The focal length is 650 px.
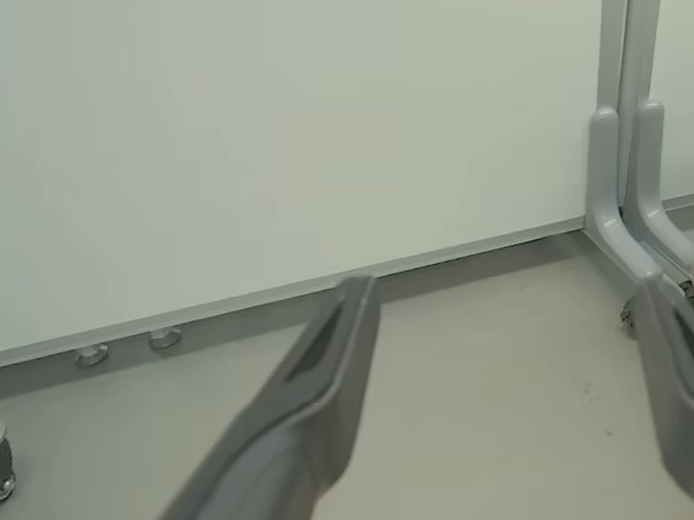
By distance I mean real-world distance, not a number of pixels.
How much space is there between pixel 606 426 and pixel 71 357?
2.203 ft

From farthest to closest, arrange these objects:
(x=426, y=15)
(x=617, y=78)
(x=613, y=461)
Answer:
(x=617, y=78), (x=426, y=15), (x=613, y=461)

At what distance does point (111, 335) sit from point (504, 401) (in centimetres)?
46.6

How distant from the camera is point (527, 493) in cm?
61.0

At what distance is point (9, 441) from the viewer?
0.725 metres

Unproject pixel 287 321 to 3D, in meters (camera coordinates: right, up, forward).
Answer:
(-0.075, -0.082, 0.898)

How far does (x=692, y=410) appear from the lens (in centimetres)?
7.7

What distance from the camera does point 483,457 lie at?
655 mm

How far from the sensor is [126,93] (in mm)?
686

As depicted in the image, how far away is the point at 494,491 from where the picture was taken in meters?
0.621

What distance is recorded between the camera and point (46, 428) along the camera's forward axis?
2.657 ft

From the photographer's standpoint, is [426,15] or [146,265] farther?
[146,265]

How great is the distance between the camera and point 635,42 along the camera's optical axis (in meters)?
0.743

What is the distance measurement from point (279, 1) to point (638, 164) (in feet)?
1.608

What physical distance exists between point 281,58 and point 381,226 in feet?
0.767

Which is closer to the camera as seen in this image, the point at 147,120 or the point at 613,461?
the point at 613,461

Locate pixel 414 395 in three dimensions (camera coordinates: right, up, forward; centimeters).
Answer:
(7.9, -15.7, 74.6)

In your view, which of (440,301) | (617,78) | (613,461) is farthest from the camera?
(440,301)

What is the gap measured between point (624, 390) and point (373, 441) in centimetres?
28.7

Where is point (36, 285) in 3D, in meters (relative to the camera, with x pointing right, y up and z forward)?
(-0.328, -0.028, 0.773)

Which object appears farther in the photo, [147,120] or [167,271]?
[167,271]

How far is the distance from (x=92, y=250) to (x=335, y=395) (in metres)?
0.729

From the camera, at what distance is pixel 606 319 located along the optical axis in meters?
0.791
